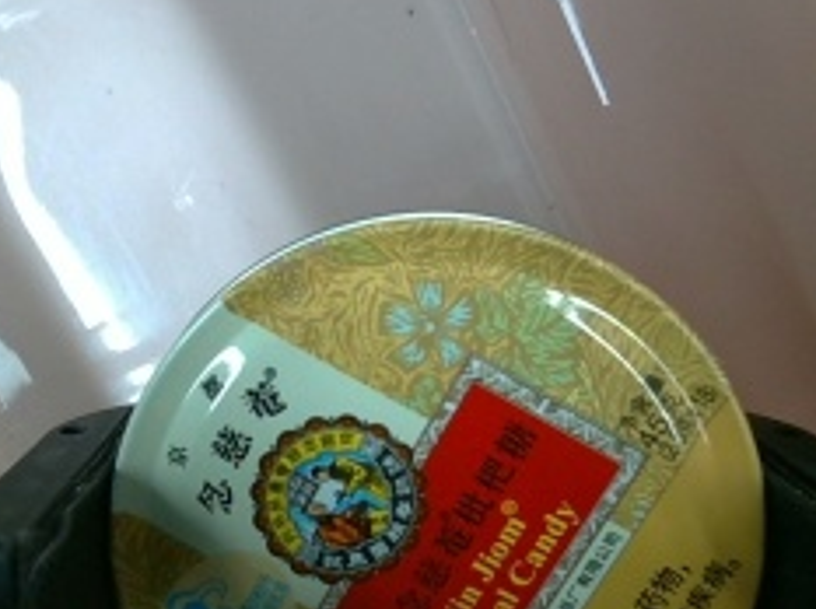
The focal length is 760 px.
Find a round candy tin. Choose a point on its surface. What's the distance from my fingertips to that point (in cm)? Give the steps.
Where the fingertips would meet: pixel (409, 445), depth: about 11.2 cm
Round candy tin: pixel (439, 491), depth: about 7.1 cm
Ahead = object depth - fingertip depth = 7.1 - 11.2 = -4.1 cm
Right of the fingertips: about 0.0 cm
Down from the fingertips: about 0.2 cm
Straight-line distance = sqrt(ahead^2 + right^2 + down^2) = sqrt((-4.1)^2 + 0.0^2 + 0.2^2) = 4.1 cm
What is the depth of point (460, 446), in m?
0.070
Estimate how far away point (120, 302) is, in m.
0.170
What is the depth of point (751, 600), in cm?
7.2
